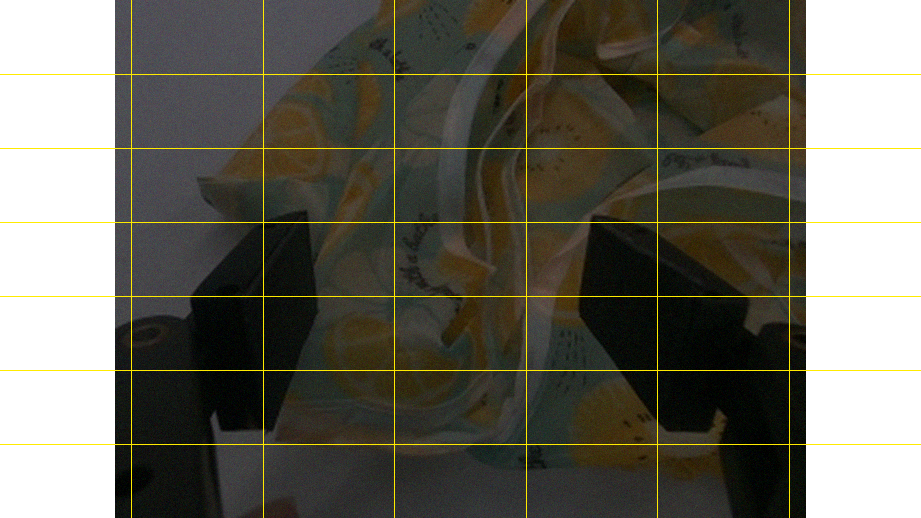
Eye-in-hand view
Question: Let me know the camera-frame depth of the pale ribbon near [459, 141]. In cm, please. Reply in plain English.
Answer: The pale ribbon near [459, 141] lies at roughly 13.2cm from the camera.

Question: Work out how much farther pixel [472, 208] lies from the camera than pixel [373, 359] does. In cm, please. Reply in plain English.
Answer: The extra depth of pixel [472, 208] over pixel [373, 359] is 2.8cm.

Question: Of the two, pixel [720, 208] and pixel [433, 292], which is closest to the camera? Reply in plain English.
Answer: Comparing pixel [720, 208] with pixel [433, 292], the nearer to the camera is pixel [433, 292].

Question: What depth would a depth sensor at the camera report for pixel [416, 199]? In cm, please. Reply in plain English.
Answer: Seen from the camera, pixel [416, 199] lies at a depth of 12.9cm.

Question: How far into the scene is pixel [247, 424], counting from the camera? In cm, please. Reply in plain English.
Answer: Pixel [247, 424] appears at a camera distance of 7.6cm.

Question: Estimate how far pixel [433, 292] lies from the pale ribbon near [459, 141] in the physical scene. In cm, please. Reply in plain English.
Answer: Pixel [433, 292] lies at a distance from the pale ribbon near [459, 141] of about 4.3cm.

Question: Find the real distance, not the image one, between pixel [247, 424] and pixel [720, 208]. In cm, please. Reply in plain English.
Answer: Taking depth into account, pixel [247, 424] and pixel [720, 208] are 14.3cm apart.

